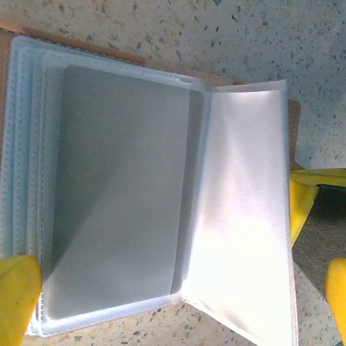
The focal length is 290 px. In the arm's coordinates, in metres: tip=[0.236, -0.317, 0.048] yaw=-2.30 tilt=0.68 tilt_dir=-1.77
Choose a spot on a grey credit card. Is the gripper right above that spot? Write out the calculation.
Grey credit card: at (118, 197)
Where the gripper would land: (140, 243)
Offset right in the picture ≈ -0.008 m
Offset up in the picture ≈ 0.020 m
Picture right, in the arm's axes = (cos(yaw), sin(yaw)) = (cos(-2.30), sin(-2.30)) = (-0.666, -0.746)
Picture up, in the arm's axes = (-sin(yaw), cos(yaw)) = (0.746, -0.666)
Move = offset right × picture right + offset up × picture up = -0.008 × (-0.666, -0.746) + 0.020 × (0.746, -0.666) = (0.020, -0.007) m
Goal = tip + move = (0.236, -0.317) + (0.020, -0.007) = (0.256, -0.324) m
Distance to move = √(0.020² + (-0.007)²) = 0.021 m
Lined up (within 0.02 m)? 0.021 ≥ 0.02, so no
